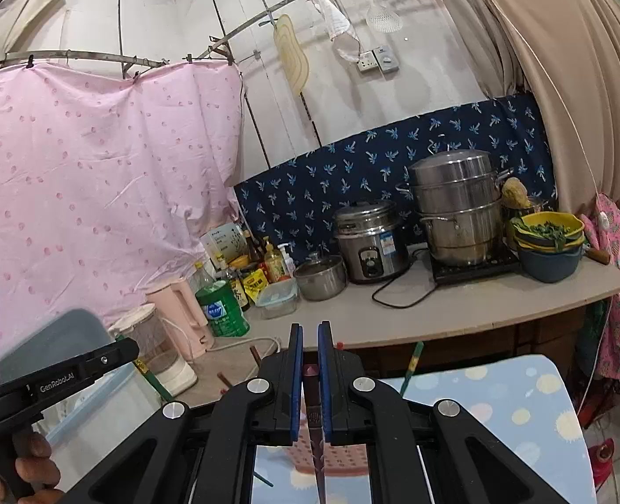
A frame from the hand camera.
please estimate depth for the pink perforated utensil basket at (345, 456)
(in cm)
30.9
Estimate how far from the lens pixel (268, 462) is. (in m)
0.386
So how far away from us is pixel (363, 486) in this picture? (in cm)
29.2
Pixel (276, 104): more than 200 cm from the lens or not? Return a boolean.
False
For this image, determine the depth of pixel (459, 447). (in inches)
1.7
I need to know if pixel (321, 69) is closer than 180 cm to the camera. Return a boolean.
True
